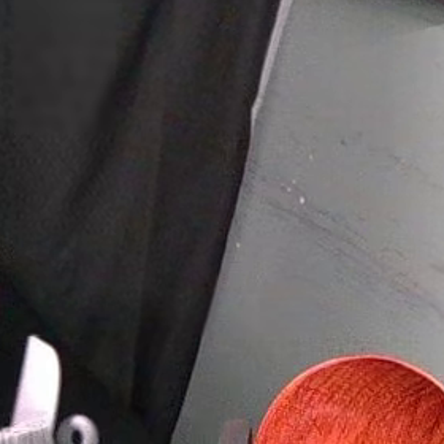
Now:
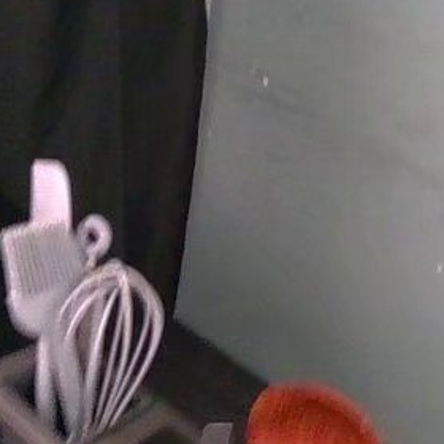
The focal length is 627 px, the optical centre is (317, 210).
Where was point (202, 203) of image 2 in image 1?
[221, 313]
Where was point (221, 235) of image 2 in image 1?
[237, 349]
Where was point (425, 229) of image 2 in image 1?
out of view
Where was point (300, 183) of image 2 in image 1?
[325, 309]
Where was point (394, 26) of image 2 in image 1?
[440, 164]
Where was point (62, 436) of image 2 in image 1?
out of view
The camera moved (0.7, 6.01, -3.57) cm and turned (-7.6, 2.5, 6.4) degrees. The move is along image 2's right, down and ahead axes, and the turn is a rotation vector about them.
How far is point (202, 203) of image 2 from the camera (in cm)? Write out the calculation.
In image 1: (221, 313)
Lens distortion: small
With the camera's turn undone = (221, 313) rotated by (7.6, -2.5, -6.4) degrees = (202, 241)
Shift in y = 241 - 203 = 38 px
Pixels from centre = 241 - 210 = 31 px
Depth = (focal length * move down - pixels from centre * move ahead) / shift = (627 * 6.01 - 31 * (-3.57)) / 38 = (3768.27 - (-110.67)) / 38 = 3878.94 / 38 = 102.1 cm
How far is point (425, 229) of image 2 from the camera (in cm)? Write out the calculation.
In image 1: out of view, so can't triangulate
Depth ~ 79.0 cm
